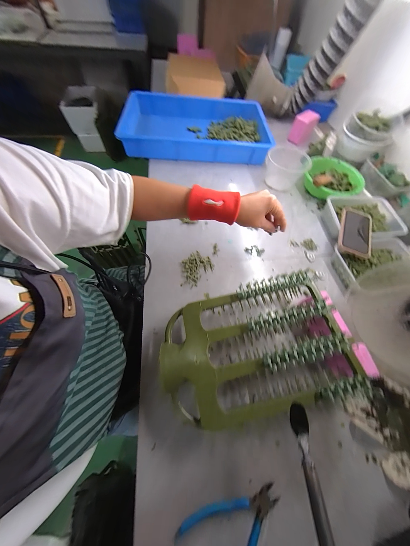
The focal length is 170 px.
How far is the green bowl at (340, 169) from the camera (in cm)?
61.1
